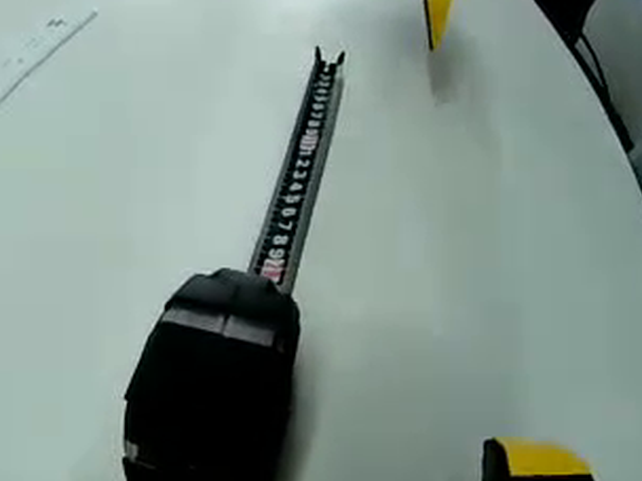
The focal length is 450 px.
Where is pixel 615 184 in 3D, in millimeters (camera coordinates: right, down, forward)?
(268, -47, 337)

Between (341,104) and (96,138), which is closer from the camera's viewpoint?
(96,138)

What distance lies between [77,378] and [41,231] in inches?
3.88

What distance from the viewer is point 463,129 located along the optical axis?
1.108ft

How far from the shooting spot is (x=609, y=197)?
0.324 m

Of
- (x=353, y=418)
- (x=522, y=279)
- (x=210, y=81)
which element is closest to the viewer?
(x=353, y=418)

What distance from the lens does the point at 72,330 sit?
0.195 metres

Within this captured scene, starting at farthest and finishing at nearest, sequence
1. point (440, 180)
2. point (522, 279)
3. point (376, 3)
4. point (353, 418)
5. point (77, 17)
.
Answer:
point (376, 3), point (77, 17), point (440, 180), point (522, 279), point (353, 418)

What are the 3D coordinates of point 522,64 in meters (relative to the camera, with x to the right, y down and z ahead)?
(0.233, -0.191, 0.438)

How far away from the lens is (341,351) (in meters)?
0.214

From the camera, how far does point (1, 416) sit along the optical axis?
160 mm

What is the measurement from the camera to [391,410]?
0.655 ft

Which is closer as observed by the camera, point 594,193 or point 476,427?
point 476,427

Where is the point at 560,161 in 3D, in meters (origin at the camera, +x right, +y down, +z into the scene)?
(0.207, -0.064, 0.338)

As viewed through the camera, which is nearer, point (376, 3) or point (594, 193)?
point (594, 193)

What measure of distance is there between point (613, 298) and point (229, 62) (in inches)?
13.78

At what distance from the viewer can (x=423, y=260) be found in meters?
0.254

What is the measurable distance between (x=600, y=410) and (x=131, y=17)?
517mm

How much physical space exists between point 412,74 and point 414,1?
0.642 feet

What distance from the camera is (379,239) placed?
25.9 centimetres

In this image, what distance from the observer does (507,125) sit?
1.164 feet

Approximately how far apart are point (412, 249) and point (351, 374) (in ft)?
0.280

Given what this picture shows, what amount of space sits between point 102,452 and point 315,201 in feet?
0.594
